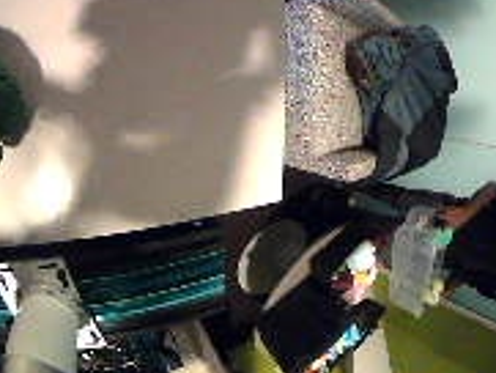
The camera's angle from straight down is 35°.
